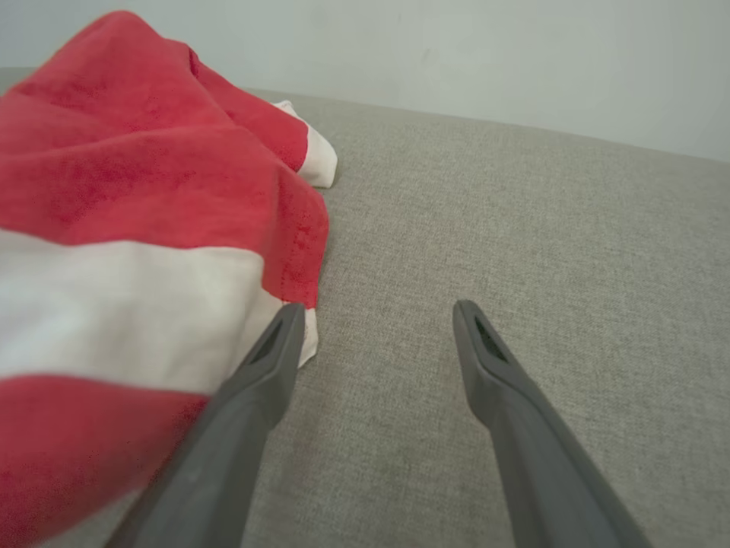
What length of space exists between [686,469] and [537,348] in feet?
0.202

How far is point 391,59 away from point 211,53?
0.254m

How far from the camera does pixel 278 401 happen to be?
86 mm

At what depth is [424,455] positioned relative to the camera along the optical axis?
0.118 m

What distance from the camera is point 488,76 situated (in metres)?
0.433

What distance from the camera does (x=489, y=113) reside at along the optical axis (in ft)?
1.496

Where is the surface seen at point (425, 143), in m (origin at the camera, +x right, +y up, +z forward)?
(0.043, 0.091, 0.266)

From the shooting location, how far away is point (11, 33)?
634 mm

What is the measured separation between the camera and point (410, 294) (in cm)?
16.4

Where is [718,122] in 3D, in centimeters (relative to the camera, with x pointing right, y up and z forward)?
(38.0, 16.4, 37.4)

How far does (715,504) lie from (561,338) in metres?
0.072

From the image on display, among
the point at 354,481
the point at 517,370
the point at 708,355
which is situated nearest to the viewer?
the point at 517,370

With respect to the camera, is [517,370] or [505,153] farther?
[505,153]

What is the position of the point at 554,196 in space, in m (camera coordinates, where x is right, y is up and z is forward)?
(0.111, 0.045, 0.214)

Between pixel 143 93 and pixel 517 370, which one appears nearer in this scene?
pixel 517 370

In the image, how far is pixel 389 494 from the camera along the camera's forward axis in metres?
0.111

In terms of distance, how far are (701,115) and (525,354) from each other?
1.409ft

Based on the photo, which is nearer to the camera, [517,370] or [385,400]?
[517,370]

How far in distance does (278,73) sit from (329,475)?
0.532 meters

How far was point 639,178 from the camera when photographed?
0.234m

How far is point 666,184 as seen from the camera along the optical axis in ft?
0.752

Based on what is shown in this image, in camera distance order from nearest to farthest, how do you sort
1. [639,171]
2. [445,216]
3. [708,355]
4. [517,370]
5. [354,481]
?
[517,370] → [354,481] → [708,355] → [445,216] → [639,171]

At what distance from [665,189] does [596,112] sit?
0.784 ft
